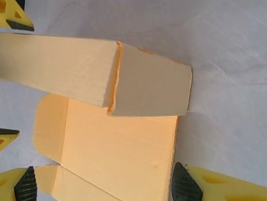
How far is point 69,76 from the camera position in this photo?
0.552ft

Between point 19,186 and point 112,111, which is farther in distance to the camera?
point 112,111

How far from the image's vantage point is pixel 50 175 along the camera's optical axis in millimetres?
334

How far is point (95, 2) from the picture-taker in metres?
0.293

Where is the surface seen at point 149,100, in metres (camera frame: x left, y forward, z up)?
(-0.010, 0.184, 0.001)

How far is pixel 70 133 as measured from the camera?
32.4 centimetres

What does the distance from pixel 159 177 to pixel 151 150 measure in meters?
0.024

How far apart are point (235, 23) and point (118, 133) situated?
0.484 feet

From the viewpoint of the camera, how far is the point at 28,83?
0.625 ft

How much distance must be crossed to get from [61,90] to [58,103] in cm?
15.8

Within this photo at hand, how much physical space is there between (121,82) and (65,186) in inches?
8.67

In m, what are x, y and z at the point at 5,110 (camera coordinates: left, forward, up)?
(0.199, 0.406, -0.017)

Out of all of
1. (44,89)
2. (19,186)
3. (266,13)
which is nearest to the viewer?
(19,186)

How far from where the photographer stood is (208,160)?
233 mm

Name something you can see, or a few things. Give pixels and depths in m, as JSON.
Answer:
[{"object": "yellow-orange card paper box", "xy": [109, 148], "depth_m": 0.291}]

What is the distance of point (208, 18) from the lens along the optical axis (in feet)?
0.740

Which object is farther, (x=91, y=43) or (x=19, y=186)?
(x=91, y=43)

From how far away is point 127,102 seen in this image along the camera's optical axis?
16.5cm
